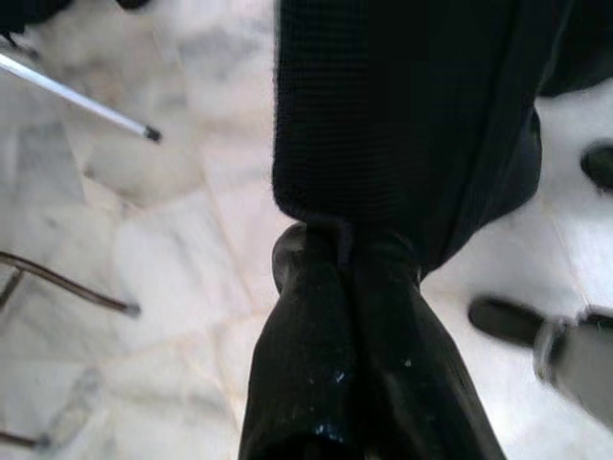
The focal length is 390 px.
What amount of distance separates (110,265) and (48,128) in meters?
0.39

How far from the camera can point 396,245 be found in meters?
0.08

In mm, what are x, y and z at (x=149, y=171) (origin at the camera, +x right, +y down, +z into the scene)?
(-358, -131, 854)

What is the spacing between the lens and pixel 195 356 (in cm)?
79.4

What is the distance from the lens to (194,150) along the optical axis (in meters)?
0.83

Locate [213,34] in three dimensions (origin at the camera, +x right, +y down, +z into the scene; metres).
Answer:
(-0.215, -0.423, 0.836)

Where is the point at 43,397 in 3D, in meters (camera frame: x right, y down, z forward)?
(-0.621, 0.384, 0.892)

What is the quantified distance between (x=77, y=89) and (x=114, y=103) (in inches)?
4.68

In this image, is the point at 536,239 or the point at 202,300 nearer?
the point at 536,239

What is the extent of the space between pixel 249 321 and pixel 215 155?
0.35m

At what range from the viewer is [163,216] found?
2.749 feet

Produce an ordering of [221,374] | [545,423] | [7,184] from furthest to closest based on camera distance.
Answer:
[7,184] > [221,374] > [545,423]

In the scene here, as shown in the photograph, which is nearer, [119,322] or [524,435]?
[524,435]

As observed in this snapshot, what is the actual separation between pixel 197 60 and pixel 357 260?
890 millimetres

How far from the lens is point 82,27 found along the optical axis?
927 mm

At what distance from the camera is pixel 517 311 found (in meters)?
0.61

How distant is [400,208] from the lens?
9.6 centimetres

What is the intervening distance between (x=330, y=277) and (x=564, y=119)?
2.343ft

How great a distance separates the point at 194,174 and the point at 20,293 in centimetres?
53.9

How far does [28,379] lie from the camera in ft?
2.98

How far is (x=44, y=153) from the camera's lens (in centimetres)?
93.8

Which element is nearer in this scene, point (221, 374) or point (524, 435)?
point (524, 435)

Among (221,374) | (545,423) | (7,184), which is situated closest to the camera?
(545,423)
